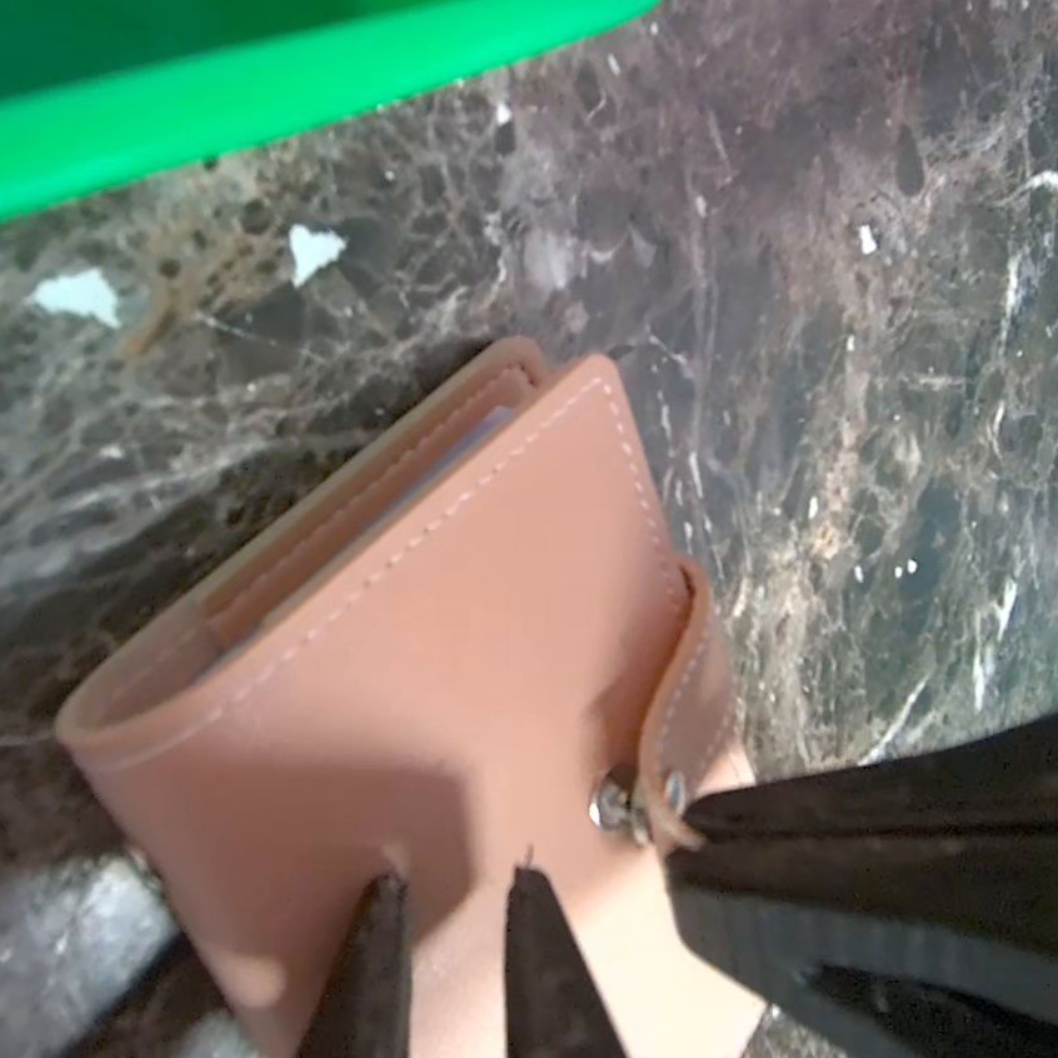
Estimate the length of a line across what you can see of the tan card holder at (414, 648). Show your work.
True span ≈ 7.9 cm
Opposite edges: (220, 988), (728, 662)
Apparent span = √((728 - 220)² + (988 - 662)²) = 604 px
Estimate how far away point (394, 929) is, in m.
0.083
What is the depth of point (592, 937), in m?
0.113
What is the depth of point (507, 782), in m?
0.103
